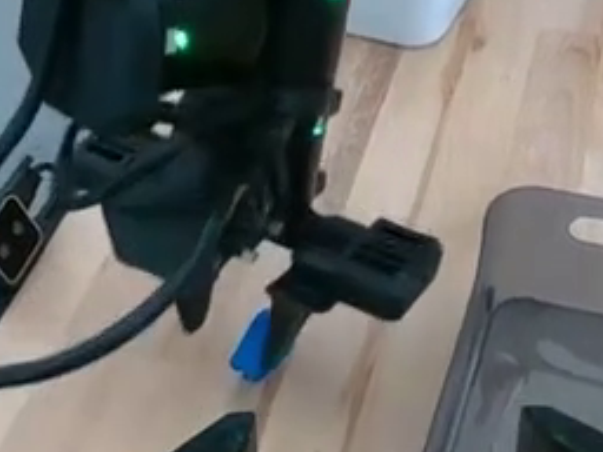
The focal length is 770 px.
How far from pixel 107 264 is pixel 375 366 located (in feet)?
0.617

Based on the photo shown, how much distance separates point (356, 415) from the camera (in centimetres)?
39.8

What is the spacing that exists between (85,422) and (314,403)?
128 millimetres

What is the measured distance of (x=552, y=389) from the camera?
1.294 ft

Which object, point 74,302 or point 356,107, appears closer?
point 74,302

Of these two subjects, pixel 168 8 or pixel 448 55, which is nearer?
pixel 168 8

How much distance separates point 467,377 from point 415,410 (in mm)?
34

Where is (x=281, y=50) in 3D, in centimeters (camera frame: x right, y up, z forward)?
(-0.7, 6.4, 29.1)

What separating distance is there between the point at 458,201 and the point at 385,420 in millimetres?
160

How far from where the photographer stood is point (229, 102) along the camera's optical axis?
29.1cm

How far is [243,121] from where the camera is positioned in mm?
294

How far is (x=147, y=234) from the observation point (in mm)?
301

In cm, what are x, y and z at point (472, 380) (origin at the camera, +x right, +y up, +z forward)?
(9.2, -8.4, 40.3)

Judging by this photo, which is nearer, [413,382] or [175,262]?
[175,262]

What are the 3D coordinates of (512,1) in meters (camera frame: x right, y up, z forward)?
(0.166, 0.175, 0.617)

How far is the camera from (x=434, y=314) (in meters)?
0.435

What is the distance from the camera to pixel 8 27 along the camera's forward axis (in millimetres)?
2231

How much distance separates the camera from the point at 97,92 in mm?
255

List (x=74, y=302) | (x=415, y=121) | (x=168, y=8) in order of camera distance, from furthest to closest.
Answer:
(x=415, y=121) → (x=74, y=302) → (x=168, y=8)

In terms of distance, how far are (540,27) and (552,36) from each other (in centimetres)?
1.3

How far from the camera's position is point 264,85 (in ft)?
0.969

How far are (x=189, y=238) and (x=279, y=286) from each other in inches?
2.61

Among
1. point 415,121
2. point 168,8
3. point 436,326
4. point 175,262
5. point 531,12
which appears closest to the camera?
point 168,8
